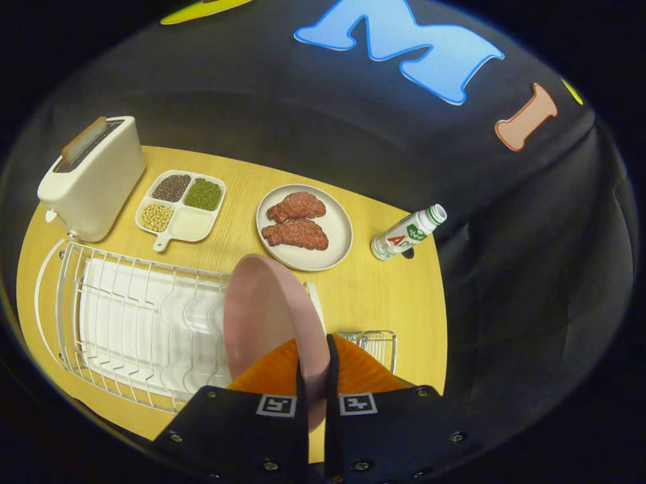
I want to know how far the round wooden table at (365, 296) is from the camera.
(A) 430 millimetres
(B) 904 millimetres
A
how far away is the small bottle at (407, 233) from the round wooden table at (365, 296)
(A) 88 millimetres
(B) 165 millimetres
B
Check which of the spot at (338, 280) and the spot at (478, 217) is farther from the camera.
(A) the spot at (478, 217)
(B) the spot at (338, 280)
A
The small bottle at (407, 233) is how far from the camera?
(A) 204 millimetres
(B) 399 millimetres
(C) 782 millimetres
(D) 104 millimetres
B
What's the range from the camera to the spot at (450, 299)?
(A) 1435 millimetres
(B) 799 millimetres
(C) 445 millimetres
B
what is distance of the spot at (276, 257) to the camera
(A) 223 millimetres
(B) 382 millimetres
B
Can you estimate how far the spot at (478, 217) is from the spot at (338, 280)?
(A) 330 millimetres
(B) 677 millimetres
B
